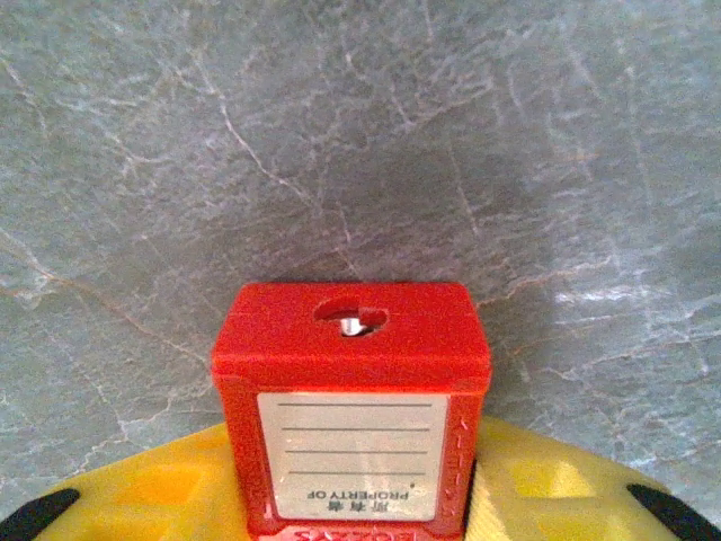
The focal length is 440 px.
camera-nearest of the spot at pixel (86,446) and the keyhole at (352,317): the keyhole at (352,317)
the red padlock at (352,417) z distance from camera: 0.064m
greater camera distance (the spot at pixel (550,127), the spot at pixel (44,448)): the spot at pixel (44,448)
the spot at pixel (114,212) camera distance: 0.073m
